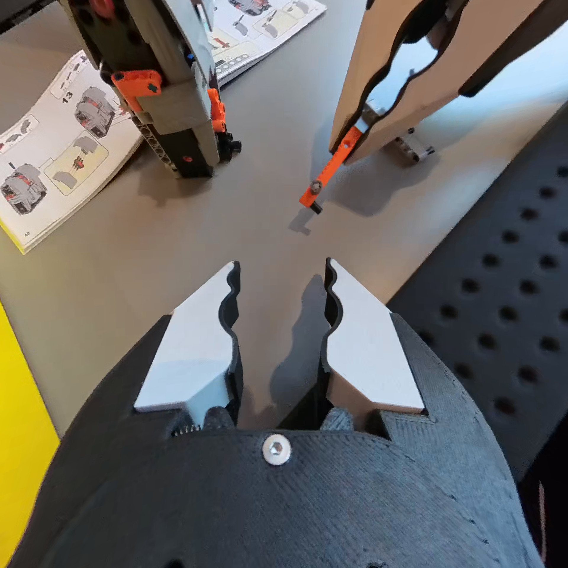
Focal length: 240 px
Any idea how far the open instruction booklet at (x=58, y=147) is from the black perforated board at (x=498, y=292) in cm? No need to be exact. approximately 36 centimetres
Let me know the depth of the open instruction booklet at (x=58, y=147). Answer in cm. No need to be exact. approximately 21 centimetres
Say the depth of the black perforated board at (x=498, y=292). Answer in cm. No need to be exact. approximately 14 centimetres
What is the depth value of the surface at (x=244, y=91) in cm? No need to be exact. approximately 22 centimetres
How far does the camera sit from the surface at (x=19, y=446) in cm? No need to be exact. approximately 13 centimetres
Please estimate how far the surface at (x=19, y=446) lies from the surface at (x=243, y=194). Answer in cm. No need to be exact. approximately 20 centimetres
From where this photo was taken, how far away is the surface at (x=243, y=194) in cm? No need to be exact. approximately 19 centimetres
